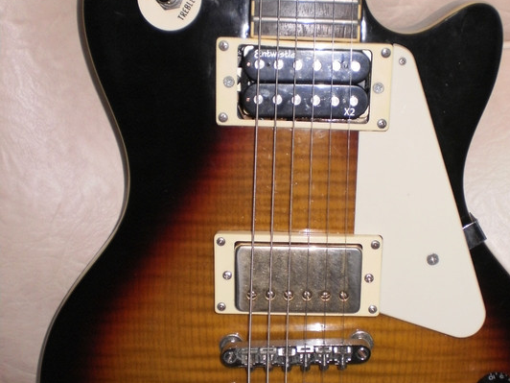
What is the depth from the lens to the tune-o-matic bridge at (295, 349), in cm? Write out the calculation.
Edges: (220, 352), (372, 349)
True size across the line of sight ≈ 8.6 cm
Apparent size = √((372 − 220)² + (352 − 349)²) = 152 px
Focal length ≈ 840 px
Distance from the camera = focal length × true size / apparent size = 840 × 8.6 / 152 = 47.5 cm
